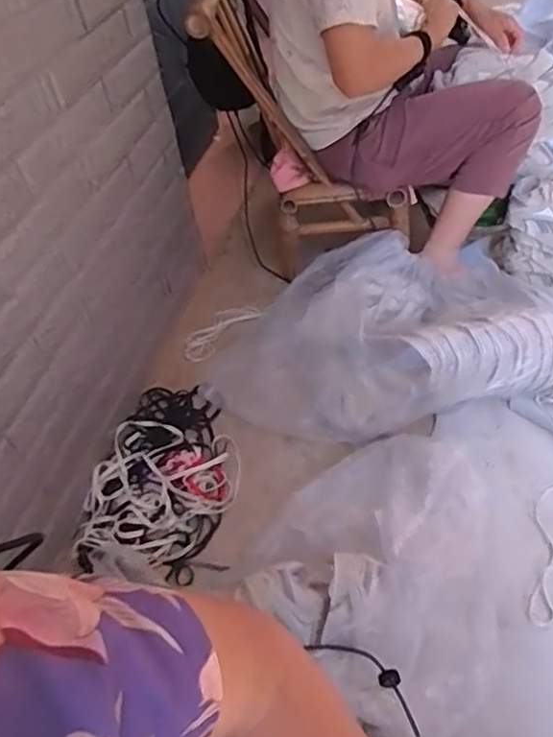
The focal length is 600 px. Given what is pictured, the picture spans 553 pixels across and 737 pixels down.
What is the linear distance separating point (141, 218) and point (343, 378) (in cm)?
47.1

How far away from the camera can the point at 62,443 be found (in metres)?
0.956

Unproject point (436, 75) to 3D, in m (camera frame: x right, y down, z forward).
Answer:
(0.341, -0.625, 1.231)

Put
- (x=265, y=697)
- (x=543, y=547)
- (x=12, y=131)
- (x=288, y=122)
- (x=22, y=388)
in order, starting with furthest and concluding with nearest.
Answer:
(x=288, y=122) → (x=543, y=547) → (x=22, y=388) → (x=12, y=131) → (x=265, y=697)

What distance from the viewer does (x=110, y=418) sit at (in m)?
1.097

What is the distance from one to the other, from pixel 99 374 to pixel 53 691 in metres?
0.849

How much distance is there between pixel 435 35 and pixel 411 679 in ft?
3.481

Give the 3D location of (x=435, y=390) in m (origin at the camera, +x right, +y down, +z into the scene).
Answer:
(0.282, 0.037, 1.040)

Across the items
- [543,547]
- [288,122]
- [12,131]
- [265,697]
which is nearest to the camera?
[265,697]

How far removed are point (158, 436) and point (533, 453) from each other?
69.1cm

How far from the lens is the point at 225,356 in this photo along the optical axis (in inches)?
49.28

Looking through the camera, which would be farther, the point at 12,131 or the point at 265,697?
the point at 12,131

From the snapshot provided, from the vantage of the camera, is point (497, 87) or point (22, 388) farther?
point (497, 87)

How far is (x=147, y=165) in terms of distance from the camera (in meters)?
1.091

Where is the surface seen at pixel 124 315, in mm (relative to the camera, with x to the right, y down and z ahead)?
(-268, -97, 1084)

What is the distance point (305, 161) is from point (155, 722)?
3.598 ft

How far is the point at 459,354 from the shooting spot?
1.037m

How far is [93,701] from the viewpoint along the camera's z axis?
231mm

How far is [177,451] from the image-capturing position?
1.096 meters

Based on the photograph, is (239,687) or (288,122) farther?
(288,122)

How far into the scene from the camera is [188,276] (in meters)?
1.392

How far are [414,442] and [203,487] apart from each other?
1.216 feet

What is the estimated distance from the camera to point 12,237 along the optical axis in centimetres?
79.1
